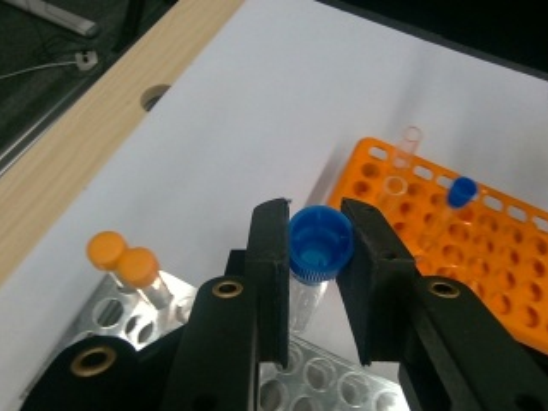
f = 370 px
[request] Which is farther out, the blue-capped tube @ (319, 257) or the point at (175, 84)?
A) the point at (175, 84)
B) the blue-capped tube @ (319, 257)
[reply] A
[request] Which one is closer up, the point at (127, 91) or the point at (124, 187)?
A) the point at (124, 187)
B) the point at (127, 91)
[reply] A
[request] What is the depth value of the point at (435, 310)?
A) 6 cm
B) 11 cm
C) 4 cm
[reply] A
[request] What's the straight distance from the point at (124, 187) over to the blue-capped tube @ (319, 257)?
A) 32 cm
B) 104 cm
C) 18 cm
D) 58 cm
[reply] A
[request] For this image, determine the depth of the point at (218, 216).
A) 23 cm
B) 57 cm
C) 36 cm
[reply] C
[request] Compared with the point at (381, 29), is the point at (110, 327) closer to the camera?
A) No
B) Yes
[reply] B
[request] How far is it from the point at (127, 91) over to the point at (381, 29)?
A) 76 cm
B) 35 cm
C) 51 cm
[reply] B
